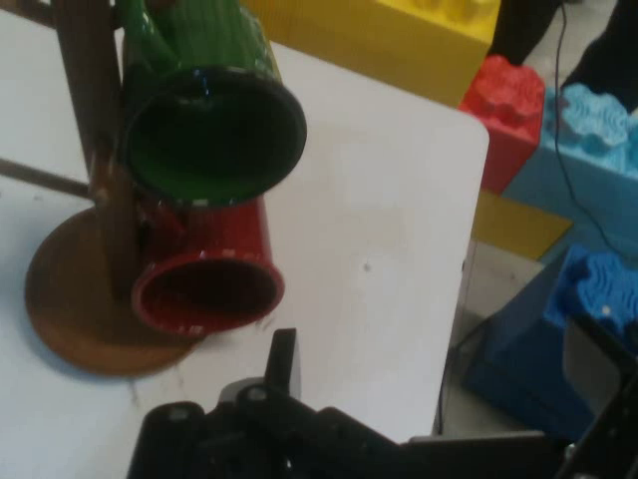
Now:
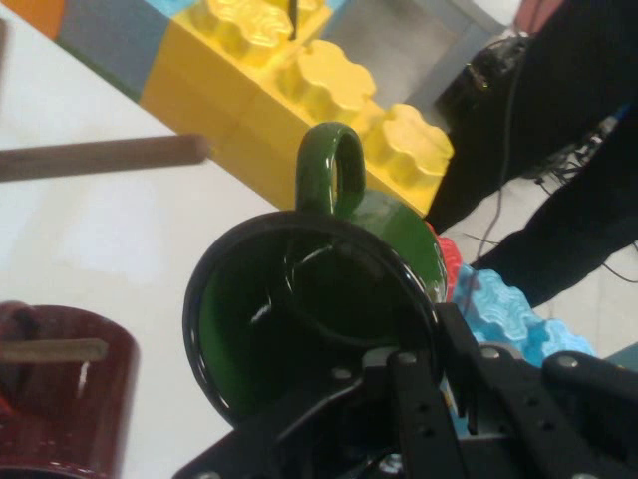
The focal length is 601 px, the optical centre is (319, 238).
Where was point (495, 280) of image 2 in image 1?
[584, 93]
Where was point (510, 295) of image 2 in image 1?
[602, 103]
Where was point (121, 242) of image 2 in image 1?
hidden
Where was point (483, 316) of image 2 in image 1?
[578, 130]
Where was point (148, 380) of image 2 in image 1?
[274, 225]
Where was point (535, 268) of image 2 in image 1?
[624, 70]
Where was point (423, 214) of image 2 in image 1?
[488, 45]
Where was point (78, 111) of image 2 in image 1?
hidden
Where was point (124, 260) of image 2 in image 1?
hidden
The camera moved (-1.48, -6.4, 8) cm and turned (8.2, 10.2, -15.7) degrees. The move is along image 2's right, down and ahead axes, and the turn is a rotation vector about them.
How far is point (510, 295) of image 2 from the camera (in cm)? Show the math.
Same point in image 1: (602, 103)
Lens distortion: small
Corrected for the turn = (602, 103) rotated by (-8.2, -10.2, 15.7) degrees = (491, 257)
Shift in y = 257 - 295 = -38 px
Pixels from centre = 257 - 238 = 19 px
Depth = (focal length · move down - pixels from centre · move ahead) / shift = (601 · (-6.4) - 19 · 8) / (-38) = (-3846.4 - 152) / (-38) = -3998.4 / (-38) = 105.2 cm
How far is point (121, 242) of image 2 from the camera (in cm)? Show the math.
Same point in image 1: hidden, so can't triangulate
Estimated depth ≈ 49.2 cm
